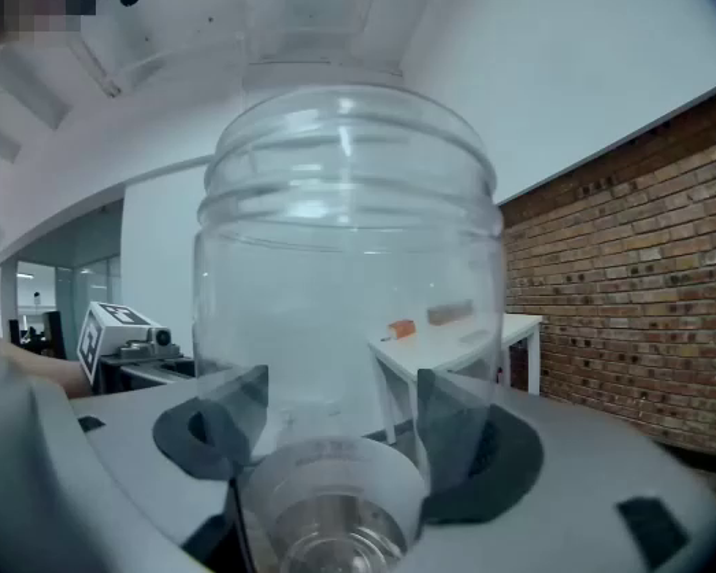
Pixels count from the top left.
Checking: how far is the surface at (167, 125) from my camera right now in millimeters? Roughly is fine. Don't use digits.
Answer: nine hundred seven millimetres
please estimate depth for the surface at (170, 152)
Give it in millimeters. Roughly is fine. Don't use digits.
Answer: nine hundred thirty-four millimetres
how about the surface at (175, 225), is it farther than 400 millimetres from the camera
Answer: yes
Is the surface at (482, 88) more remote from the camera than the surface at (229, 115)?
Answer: no
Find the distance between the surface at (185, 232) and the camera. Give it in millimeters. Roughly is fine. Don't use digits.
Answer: nine hundred seventy-six millimetres
